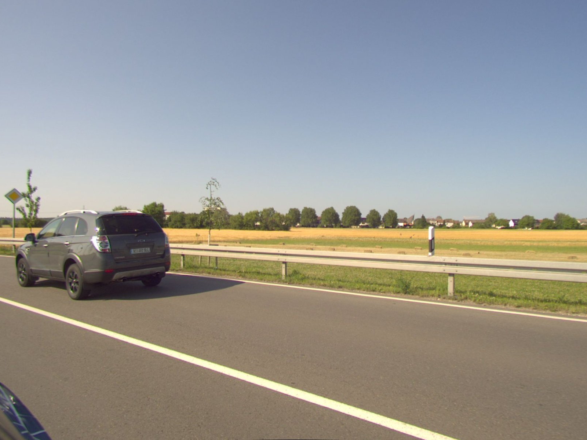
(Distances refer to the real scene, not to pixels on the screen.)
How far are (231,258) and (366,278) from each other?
1681 cm

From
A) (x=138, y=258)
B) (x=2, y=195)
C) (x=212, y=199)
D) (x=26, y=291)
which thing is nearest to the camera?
(x=138, y=258)

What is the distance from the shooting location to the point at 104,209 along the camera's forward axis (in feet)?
23.7

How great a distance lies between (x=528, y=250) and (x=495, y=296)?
4353 cm

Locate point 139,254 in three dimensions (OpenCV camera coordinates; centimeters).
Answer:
(-262, 57, 629)

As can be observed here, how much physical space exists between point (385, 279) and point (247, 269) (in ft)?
51.1

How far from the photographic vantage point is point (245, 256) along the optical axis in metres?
9.87

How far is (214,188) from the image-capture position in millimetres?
14920

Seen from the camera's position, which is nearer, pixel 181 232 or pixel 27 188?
pixel 181 232

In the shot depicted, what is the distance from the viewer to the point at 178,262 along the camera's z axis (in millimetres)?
6757

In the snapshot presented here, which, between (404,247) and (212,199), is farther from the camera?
(404,247)

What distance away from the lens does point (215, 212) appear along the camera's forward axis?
15.4 m

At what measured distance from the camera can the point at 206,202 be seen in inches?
568

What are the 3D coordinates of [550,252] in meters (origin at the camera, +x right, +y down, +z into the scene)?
(36.25, 4.45, 51.09)

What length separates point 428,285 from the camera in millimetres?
22614

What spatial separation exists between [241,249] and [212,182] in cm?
597

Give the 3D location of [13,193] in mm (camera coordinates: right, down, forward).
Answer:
(-14692, -1342, 19389)

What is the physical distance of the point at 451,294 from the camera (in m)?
19.9

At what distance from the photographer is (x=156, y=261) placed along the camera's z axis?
6.39 metres

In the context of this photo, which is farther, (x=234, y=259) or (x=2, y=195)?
(x=2, y=195)

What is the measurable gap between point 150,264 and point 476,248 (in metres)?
63.1

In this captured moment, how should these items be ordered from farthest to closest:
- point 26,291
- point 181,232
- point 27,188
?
point 27,188
point 26,291
point 181,232

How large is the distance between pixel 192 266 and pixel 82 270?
82.0 inches
